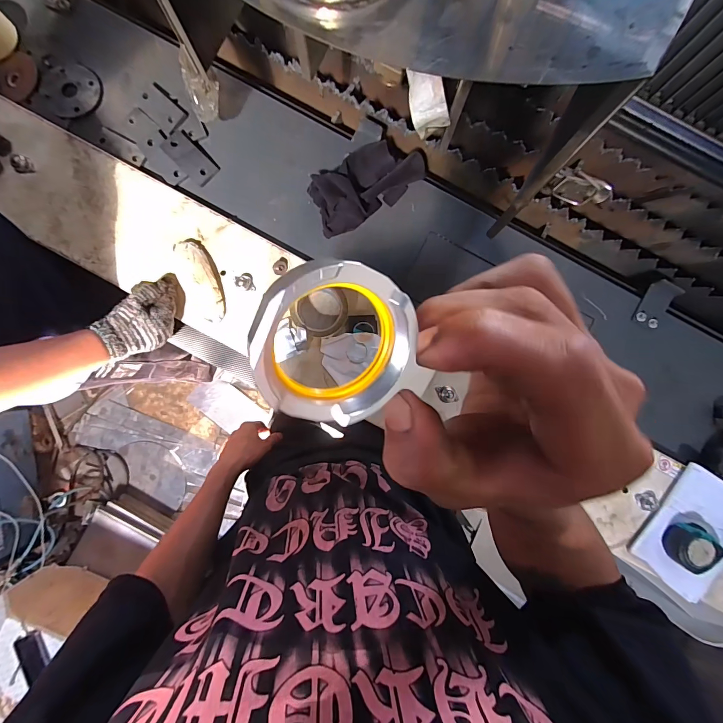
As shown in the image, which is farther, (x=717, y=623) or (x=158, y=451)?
(x=158, y=451)

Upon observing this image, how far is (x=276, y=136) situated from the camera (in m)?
0.683

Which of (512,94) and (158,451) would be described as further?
(158,451)

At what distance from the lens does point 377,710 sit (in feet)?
0.657

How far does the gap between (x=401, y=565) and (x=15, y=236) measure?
823 mm

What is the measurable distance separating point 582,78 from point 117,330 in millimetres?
667

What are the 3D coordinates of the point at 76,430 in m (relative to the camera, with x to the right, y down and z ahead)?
(-1.221, 0.297, 1.509)

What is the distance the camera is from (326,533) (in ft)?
1.123

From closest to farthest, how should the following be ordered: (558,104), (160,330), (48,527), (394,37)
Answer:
(394,37), (160,330), (558,104), (48,527)

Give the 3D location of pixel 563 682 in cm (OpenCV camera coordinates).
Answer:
(13.9, 22.1, 24.2)

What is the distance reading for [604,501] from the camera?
0.665 metres

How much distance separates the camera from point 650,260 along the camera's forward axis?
2.326 ft

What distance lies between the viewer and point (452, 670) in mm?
230

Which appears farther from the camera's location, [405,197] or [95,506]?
[95,506]

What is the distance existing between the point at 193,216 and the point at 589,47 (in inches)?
24.93

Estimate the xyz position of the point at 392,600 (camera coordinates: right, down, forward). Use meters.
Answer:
(0.024, 0.185, 0.272)

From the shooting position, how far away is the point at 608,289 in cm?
69.2

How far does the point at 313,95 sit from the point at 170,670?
0.914 m

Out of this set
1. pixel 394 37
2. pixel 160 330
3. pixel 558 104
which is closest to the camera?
pixel 394 37

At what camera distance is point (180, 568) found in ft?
1.286

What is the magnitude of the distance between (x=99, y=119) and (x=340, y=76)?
498 millimetres

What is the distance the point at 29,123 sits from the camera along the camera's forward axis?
25.94 inches

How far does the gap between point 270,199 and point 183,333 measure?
0.311 meters
